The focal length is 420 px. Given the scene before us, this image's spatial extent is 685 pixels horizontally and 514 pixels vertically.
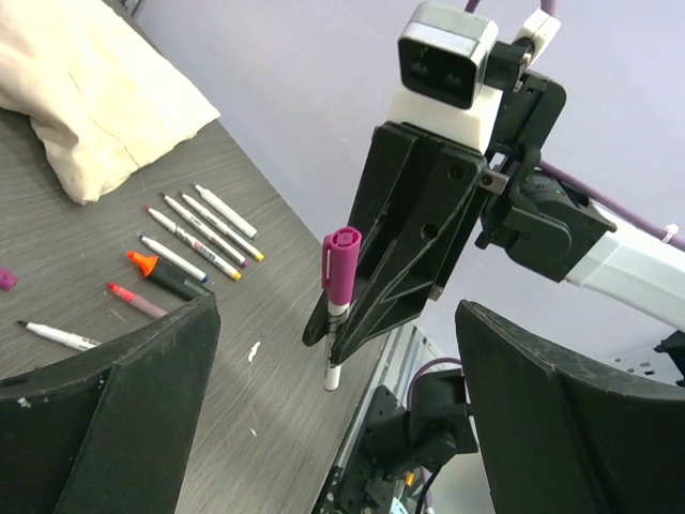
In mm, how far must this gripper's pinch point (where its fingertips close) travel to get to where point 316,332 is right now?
64

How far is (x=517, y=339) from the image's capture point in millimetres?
102

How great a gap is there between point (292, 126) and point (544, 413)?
0.69m

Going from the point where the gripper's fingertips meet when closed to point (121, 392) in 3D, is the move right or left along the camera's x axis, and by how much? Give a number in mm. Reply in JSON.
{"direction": "left", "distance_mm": 42}

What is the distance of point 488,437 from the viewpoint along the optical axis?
0.12 meters

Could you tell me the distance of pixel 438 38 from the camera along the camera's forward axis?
0.19 m

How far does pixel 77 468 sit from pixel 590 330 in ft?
2.57

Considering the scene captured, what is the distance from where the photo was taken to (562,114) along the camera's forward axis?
0.59 metres

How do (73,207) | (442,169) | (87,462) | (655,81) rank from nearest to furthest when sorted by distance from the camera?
(87,462) < (442,169) < (73,207) < (655,81)

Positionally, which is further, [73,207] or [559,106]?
[73,207]

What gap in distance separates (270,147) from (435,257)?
0.57 metres

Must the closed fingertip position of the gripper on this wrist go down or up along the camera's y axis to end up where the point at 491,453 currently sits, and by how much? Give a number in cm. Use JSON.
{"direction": "down", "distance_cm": 3.6}

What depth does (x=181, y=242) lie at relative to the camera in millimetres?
486

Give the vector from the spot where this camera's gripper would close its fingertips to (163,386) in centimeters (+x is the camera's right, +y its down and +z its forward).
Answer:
(-4.1, 1.4, -4.8)

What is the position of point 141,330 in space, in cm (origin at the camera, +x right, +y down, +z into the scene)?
(-5.2, 1.8, 10.7)

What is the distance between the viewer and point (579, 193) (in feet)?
1.09

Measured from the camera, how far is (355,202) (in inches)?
8.98

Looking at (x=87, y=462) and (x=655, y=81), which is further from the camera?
(x=655, y=81)

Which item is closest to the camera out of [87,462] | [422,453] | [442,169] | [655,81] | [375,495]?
[87,462]

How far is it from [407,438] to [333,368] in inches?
11.09

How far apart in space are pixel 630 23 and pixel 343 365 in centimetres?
57.8

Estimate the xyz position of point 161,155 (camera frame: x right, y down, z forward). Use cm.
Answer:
(-21.8, -12.4, 50.2)

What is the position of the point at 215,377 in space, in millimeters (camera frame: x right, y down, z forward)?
(-127, 119, 418)

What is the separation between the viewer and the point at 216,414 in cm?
39.6

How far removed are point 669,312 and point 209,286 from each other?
0.44 m

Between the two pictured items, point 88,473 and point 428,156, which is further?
point 428,156

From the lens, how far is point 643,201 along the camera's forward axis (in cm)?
59.5
